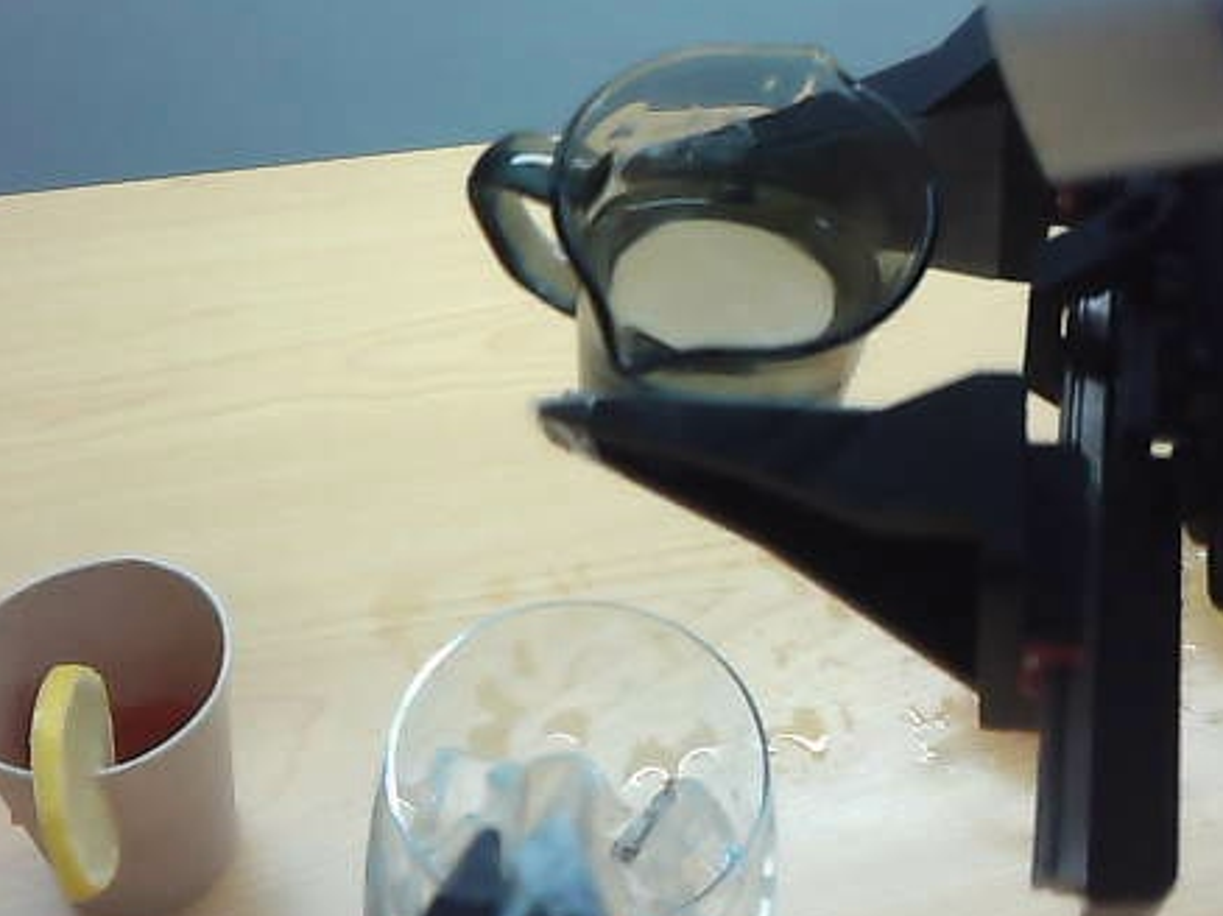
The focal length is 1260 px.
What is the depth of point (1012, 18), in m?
0.116
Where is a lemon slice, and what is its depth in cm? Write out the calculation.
Location: (71, 719)
Endpoints: (68, 665), (80, 899)
Size in pixels = sqrt((80 - 68)**2 + (899 - 665)**2) = 234 px
Real size ~ 5.5 cm
Distance = focal length * real size / size in pixels = 1260 * 5.5 / 234 = 29.6 cm
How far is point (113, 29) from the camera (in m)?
1.174
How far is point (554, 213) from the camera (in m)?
0.202
